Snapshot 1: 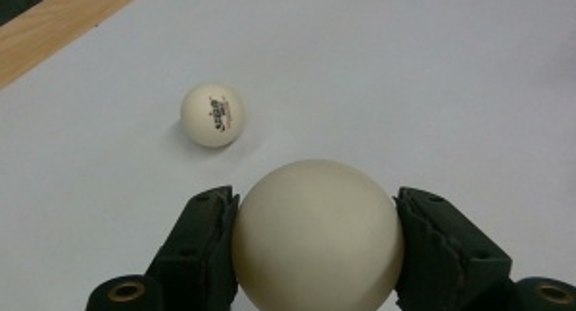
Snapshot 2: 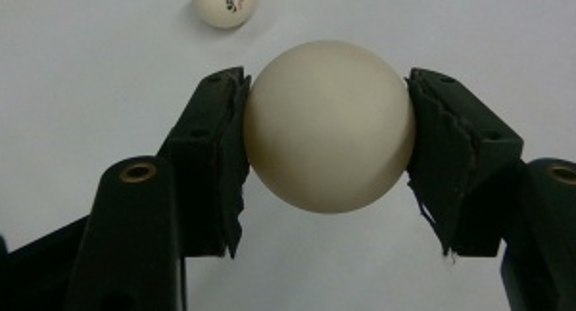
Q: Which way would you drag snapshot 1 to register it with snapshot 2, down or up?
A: up
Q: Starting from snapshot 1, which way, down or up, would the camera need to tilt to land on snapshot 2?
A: down
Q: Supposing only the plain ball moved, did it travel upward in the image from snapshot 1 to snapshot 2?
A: yes
